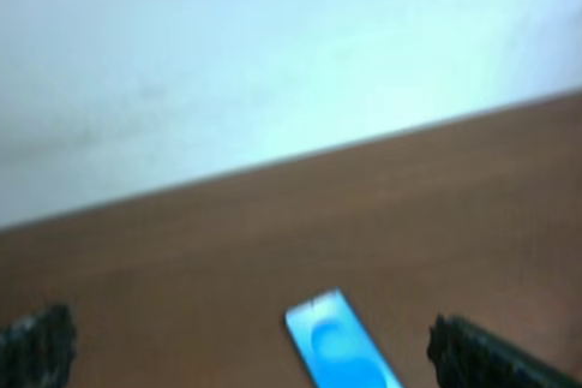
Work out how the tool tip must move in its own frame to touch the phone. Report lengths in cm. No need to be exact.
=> 9 to the right, 26 down, 20 forward
